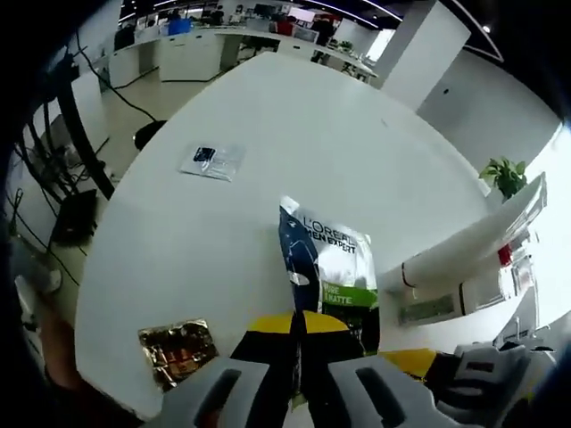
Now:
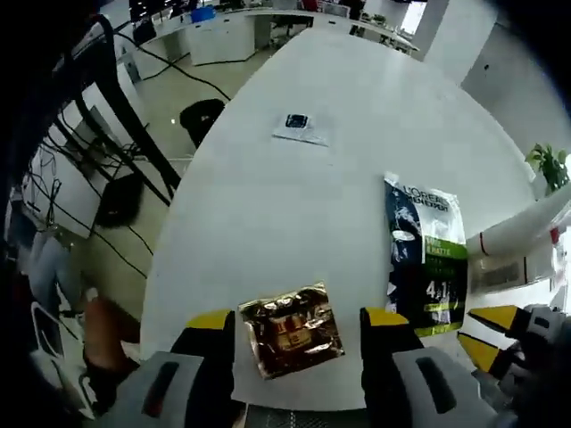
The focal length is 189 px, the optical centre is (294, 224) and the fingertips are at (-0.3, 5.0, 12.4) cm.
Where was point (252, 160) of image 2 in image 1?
[157, 194]
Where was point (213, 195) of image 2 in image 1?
[123, 228]
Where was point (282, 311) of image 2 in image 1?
[172, 341]
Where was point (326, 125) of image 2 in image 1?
[235, 157]
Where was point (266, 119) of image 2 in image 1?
[180, 151]
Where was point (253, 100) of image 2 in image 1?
[176, 131]
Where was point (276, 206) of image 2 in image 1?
[170, 241]
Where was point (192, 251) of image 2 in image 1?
[106, 282]
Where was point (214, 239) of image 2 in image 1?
[121, 271]
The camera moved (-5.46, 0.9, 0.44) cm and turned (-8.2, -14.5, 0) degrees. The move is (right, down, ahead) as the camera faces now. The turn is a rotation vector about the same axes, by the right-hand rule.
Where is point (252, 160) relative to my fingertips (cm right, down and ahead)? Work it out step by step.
In image 1: (157, 194)
Lens distortion: too large to triangulate
Estimated depth: about 16.8 cm
Right of the camera: about -4.0 cm
Down from the camera: about -6.1 cm
From the fingertips = (right, down, depth) - fingertips = (-4.0, -6.1, 16.8) - (-0.3, 5.0, 12.4) = (-3.7, -11.1, 4.4) cm
Between the fingers? no
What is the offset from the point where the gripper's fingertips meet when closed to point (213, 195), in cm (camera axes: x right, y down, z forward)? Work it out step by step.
In image 1: (123, 228)
Lens distortion: too large to triangulate
Estimated depth: about 15.3 cm
Right of the camera: about -7.0 cm
Down from the camera: about -2.6 cm
From the fingertips = (right, down, depth) - fingertips = (-7.0, -2.6, 15.3) - (-0.3, 5.0, 12.4) = (-6.7, -7.6, 2.9) cm
Between the fingers? no
